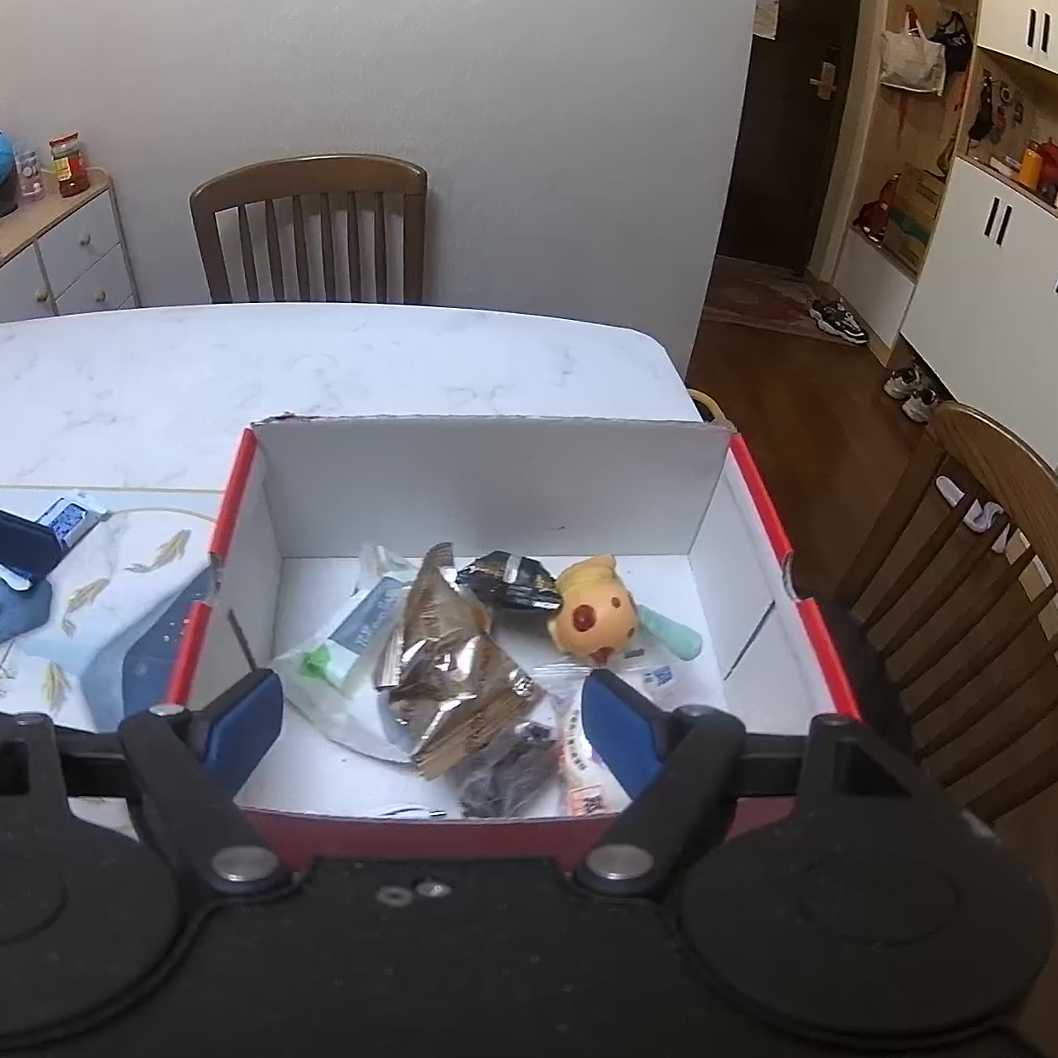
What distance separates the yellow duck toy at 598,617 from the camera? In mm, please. 303
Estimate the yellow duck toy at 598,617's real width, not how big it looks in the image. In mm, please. 46
